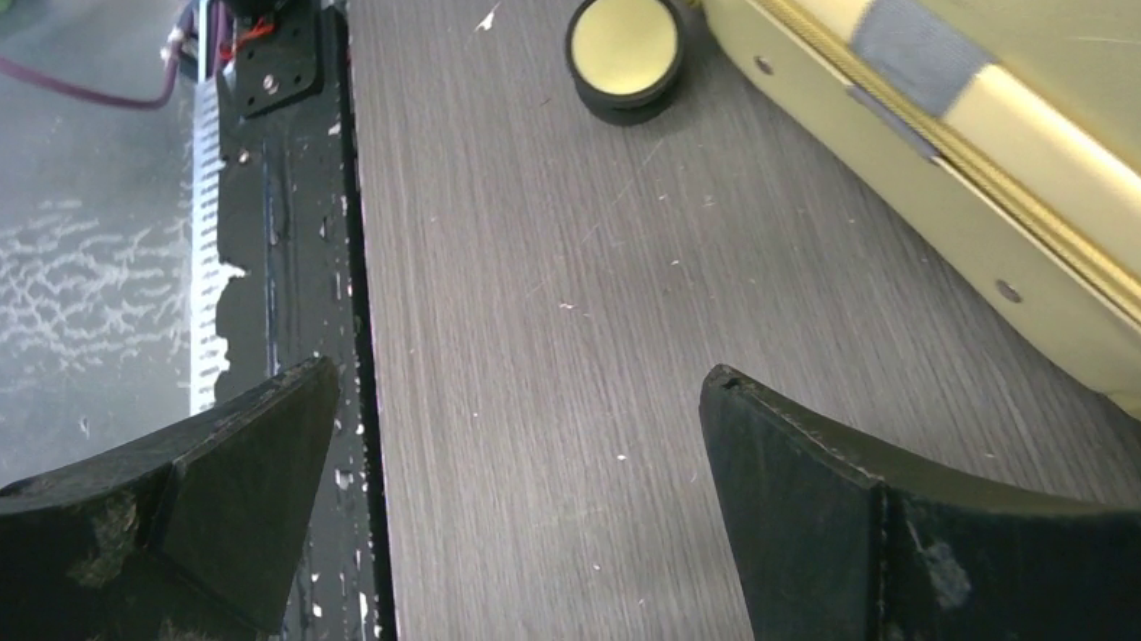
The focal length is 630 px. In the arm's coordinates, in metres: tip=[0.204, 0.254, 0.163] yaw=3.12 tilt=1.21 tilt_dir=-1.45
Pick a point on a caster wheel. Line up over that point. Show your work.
Caster wheel: at (626, 26)
Where the gripper would land: (632, 439)
Gap right in the image: about 0.018 m
Gap up in the image: about 0.172 m
Image right, in the arm's axes = (cos(yaw), sin(yaw)) = (cos(3.12), sin(3.12)) = (-1.000, 0.022)
Image up, in the arm's axes = (-sin(yaw), cos(yaw)) = (-0.022, -1.000)
Move = gap right * image right + gap up * image up = 0.018 * (-1.000, 0.022) + 0.172 * (-0.022, -1.000) = (-0.022, -0.172) m
Goal = tip + move = (0.204, 0.254) + (-0.022, -0.172) = (0.182, 0.082) m
Distance to move = sqrt((-0.022)^2 + (-0.172)^2) = 0.173 m
Lined up before moving (within 0.02 m)? 0.173 >= 0.02, so no
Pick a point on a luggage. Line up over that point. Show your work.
Luggage: at (955, 60)
Where the gripper would land: (632, 439)
Gap right in the image: about 0.107 m
Gap up in the image: about 0.070 m
Image right, in the arm's axes = (cos(yaw), sin(yaw)) = (cos(3.12), sin(3.12)) = (-1.000, 0.022)
Image up, in the arm's axes = (-sin(yaw), cos(yaw)) = (-0.022, -1.000)
Move = gap right * image right + gap up * image up = 0.107 * (-1.000, 0.022) + 0.070 * (-0.022, -1.000) = (-0.109, -0.068) m
Goal = tip + move = (0.204, 0.254) + (-0.109, -0.068) = (0.095, 0.186) m
Distance to move = sqrt((-0.109)^2 + (-0.068)^2) = 0.128 m
Lined up before moving (within 0.02 m)? 0.128 >= 0.02, so no
